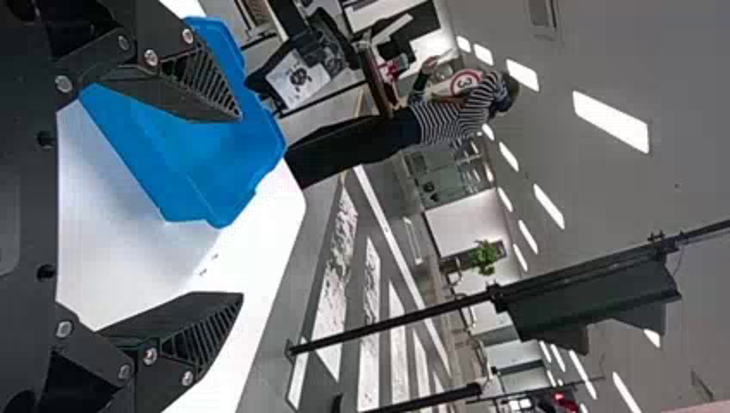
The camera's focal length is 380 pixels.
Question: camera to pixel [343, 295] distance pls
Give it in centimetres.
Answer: Roughly 308.2 centimetres.

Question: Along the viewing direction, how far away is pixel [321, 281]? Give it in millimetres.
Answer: About 2773 millimetres from the camera.

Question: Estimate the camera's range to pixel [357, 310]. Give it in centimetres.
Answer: Approximately 327.8 centimetres.

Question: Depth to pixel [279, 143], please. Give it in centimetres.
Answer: About 67.7 centimetres from the camera.

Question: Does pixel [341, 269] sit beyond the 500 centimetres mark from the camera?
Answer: No

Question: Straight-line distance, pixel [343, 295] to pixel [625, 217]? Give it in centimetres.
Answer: Best guess: 281.8 centimetres.

